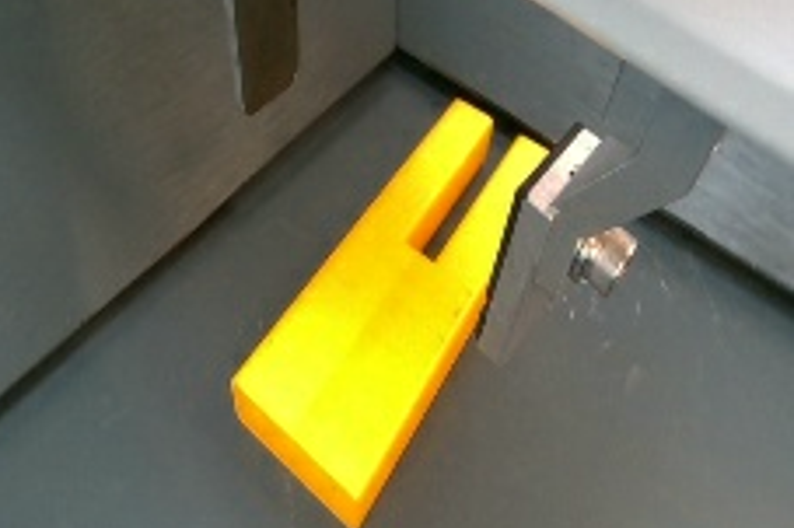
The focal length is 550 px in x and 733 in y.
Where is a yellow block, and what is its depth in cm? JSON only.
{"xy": [337, 389], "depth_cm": 17.9}
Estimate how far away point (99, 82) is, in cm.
20.7
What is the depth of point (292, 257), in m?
0.23
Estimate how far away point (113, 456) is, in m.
0.19
